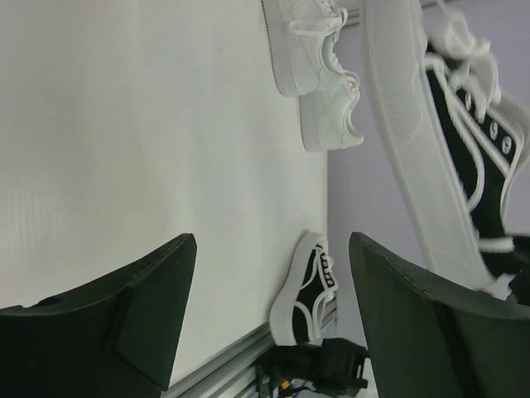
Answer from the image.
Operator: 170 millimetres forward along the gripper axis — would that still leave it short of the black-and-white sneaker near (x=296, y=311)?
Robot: no
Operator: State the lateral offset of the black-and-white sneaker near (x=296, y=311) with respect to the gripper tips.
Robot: right by 4.4 centimetres
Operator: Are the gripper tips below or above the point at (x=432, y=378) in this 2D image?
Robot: above
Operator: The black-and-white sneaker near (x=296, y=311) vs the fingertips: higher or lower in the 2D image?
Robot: lower
